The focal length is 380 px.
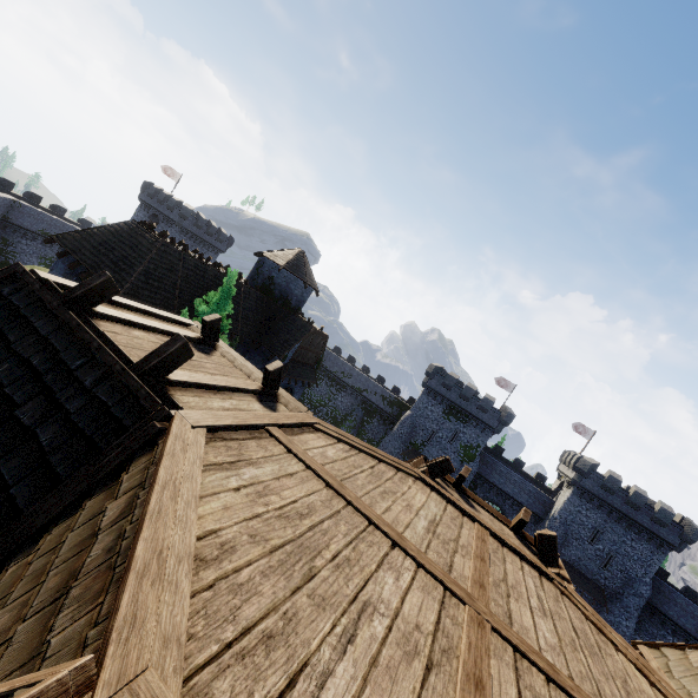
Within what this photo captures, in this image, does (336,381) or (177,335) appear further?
(336,381)

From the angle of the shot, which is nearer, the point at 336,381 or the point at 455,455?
the point at 455,455

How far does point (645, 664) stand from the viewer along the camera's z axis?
4.67 m

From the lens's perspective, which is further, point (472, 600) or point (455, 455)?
point (455, 455)

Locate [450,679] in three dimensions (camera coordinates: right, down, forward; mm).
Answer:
(660, 2146, 2491)

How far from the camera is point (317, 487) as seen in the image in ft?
12.9

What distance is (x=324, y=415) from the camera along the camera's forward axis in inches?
2266

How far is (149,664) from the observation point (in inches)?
58.2

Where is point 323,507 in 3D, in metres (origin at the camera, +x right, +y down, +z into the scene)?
(-0.24, 1.50, 3.60)

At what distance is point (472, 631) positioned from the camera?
3.12 meters

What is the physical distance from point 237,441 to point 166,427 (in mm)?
742

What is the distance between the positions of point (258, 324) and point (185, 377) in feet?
84.4

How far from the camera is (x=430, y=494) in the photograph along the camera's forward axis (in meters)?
6.21

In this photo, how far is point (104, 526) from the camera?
91.4 inches

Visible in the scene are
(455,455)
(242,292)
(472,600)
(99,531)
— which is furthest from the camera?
(455,455)

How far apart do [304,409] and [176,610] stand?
4.32 metres

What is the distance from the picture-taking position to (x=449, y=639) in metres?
2.88

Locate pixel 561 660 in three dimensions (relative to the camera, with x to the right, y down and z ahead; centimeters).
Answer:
(201, 296, 364)

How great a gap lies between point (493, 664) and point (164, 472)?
285 cm

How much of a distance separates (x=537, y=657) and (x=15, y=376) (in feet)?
17.5

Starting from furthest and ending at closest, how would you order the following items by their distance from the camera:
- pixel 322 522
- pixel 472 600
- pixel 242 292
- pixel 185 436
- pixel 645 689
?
pixel 242 292 > pixel 645 689 > pixel 472 600 > pixel 322 522 > pixel 185 436

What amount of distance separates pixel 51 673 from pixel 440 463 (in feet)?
21.4

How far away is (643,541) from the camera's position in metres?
40.0
